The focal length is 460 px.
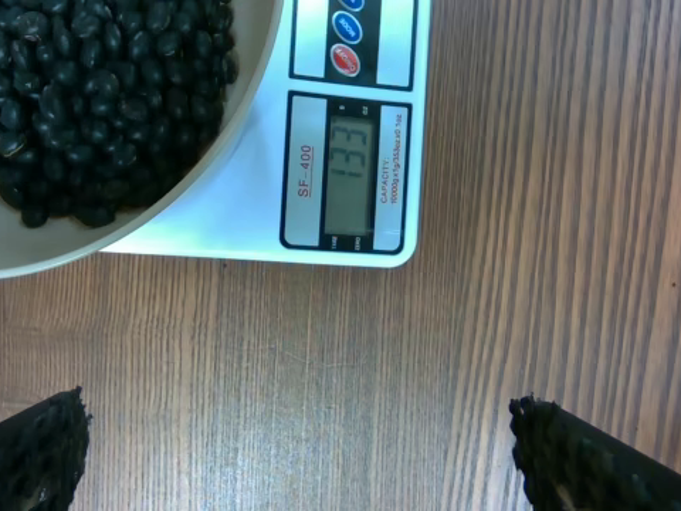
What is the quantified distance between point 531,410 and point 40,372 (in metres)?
0.216

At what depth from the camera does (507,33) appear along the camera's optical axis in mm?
225

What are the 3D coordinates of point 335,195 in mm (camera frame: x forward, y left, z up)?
(202, 3, 26)

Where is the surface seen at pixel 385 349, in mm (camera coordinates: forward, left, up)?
(225, -21, -46)

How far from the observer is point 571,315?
233 mm

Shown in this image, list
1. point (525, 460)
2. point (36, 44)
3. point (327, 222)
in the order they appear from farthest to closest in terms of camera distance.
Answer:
point (327, 222)
point (36, 44)
point (525, 460)

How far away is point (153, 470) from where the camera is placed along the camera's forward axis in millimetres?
217

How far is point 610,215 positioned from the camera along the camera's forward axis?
23.3 centimetres

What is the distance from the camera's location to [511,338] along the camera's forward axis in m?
0.231

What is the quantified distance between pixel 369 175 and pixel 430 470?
0.147 meters

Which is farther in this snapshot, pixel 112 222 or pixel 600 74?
pixel 600 74

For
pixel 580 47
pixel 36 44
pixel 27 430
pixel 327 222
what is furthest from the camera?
pixel 580 47

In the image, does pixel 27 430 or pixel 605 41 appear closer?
pixel 27 430

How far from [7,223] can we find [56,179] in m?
0.023

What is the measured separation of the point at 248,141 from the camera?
0.636 feet

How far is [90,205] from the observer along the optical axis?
0.537ft

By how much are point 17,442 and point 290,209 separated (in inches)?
5.53

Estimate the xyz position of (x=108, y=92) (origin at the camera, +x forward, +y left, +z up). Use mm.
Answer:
(155, 81, 57)

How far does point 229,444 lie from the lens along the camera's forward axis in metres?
0.220

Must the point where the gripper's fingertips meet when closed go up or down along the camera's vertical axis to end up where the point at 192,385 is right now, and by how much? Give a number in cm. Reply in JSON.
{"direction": "down", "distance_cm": 2.8}

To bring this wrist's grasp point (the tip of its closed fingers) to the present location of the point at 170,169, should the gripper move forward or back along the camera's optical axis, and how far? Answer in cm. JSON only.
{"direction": "forward", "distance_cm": 7.2}

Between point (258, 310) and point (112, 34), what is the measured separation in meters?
0.128

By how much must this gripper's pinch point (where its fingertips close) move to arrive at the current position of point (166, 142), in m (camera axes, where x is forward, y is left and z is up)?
(0.069, 0.056, 0.075)

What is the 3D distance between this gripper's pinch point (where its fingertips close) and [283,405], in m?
0.134

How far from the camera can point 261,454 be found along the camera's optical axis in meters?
0.221

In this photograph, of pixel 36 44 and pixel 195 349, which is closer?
pixel 36 44

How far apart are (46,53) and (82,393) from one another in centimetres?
15.1
